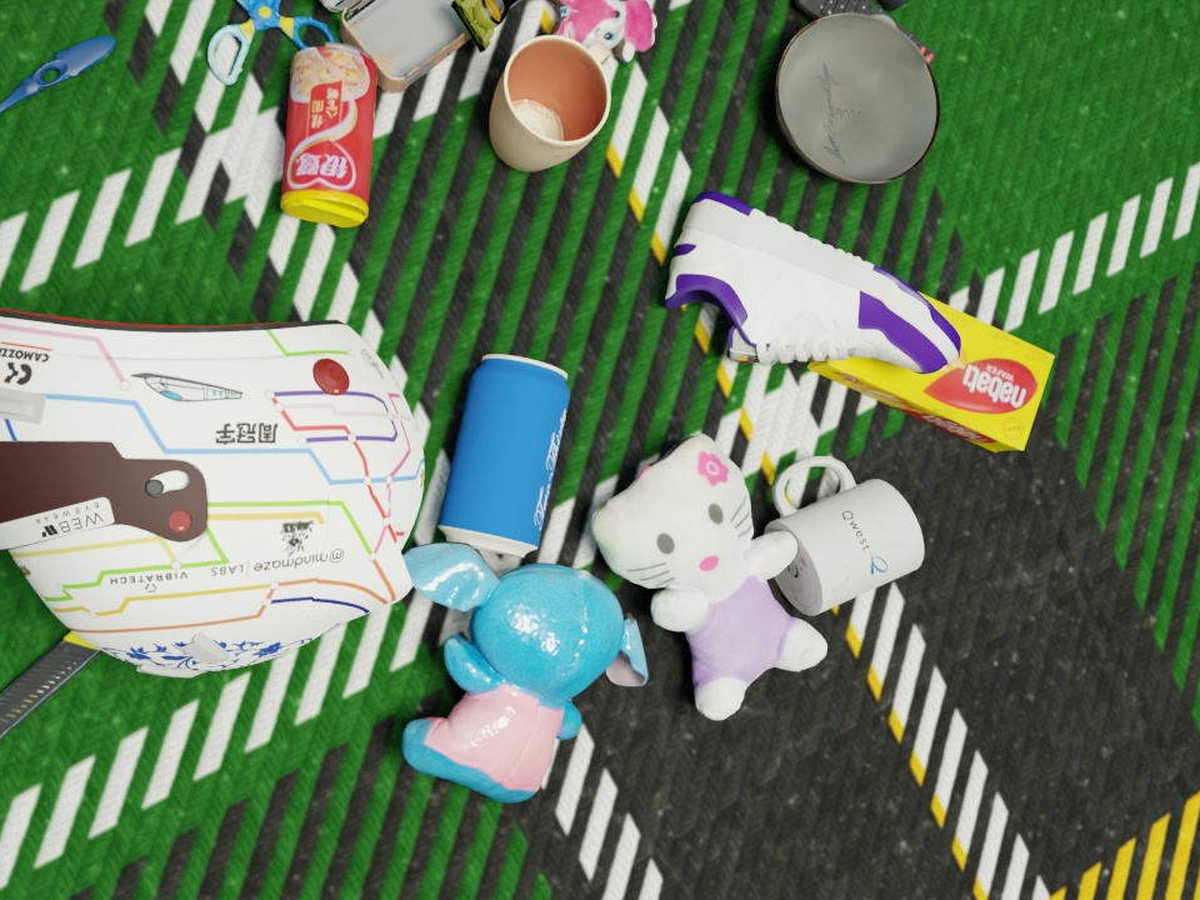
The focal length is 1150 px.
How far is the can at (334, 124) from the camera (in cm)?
88.2
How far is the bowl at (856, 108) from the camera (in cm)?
98.6
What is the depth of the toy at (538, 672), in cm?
85.8
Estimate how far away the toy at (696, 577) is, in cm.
91.5
